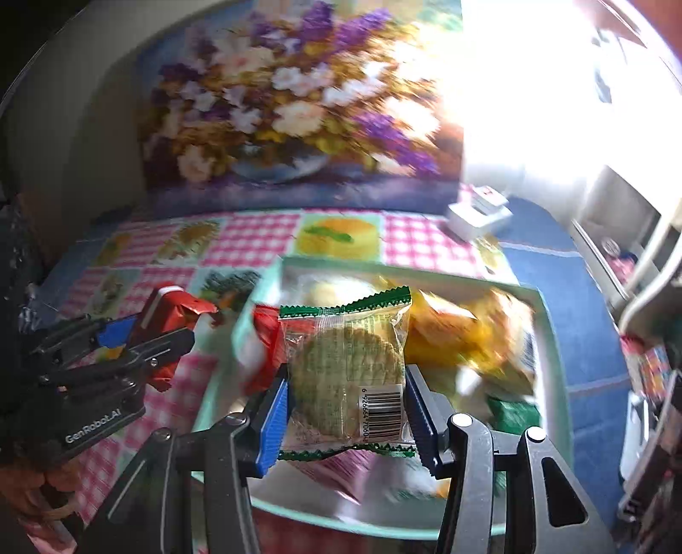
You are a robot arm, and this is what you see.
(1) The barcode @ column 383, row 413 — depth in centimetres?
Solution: About 10.2 centimetres
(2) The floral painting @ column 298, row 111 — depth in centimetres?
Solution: About 30.7 centimetres
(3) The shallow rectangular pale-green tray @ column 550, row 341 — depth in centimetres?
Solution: About 20.3 centimetres
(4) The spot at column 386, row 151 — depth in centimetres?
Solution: About 33.2 centimetres
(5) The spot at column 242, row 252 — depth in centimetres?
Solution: About 33.5 centimetres
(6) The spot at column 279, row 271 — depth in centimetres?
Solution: About 27.8 centimetres
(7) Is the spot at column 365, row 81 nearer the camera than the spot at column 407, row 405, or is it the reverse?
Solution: The spot at column 407, row 405
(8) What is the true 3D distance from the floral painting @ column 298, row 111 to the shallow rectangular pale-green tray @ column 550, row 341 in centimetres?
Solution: About 43.4 centimetres
